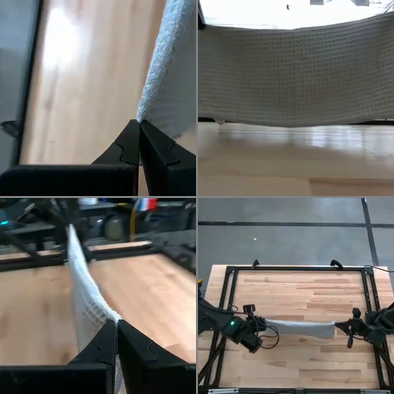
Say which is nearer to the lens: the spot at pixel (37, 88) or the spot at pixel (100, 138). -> spot at pixel (100, 138)
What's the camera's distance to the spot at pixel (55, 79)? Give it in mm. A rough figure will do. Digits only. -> 456
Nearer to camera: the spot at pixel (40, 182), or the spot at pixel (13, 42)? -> spot at pixel (40, 182)
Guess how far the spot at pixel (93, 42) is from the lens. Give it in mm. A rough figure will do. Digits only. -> 387
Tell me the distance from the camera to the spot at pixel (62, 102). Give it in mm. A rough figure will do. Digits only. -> 436
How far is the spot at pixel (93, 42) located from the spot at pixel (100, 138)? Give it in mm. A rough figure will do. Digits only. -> 206
